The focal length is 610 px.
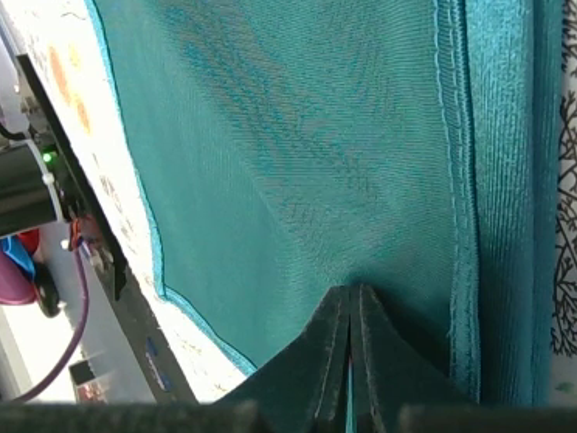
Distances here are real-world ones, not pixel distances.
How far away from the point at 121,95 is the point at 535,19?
21.7cm

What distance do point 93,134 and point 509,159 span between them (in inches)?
12.22

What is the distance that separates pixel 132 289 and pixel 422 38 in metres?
0.351

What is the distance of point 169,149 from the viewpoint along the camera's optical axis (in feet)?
0.798

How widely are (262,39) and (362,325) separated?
0.078 metres

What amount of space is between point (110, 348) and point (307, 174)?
50.8 centimetres

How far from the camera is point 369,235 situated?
13.7cm

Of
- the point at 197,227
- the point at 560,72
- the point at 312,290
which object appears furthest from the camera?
the point at 197,227

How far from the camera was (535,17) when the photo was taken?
82mm

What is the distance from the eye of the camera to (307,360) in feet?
0.312

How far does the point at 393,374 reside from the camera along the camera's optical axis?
88 millimetres

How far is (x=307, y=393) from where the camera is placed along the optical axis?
0.081 m

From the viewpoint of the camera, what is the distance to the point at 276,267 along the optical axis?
0.621 feet

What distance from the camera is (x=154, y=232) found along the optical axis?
0.298 meters

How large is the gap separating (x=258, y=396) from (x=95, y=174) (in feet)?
1.112

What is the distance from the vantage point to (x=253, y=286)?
0.213 metres

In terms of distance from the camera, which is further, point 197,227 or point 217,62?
point 197,227

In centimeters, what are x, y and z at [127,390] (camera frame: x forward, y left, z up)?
(59.6, 15.1, -16.5)

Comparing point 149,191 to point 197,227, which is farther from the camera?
point 149,191

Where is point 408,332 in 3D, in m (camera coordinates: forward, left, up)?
(0.130, -0.026, -0.025)

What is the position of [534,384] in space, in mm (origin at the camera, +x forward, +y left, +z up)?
(103, -44, -30)

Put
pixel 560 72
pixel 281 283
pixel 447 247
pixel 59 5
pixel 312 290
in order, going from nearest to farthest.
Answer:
1. pixel 560 72
2. pixel 447 247
3. pixel 312 290
4. pixel 281 283
5. pixel 59 5

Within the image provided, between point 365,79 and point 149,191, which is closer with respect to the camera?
point 365,79
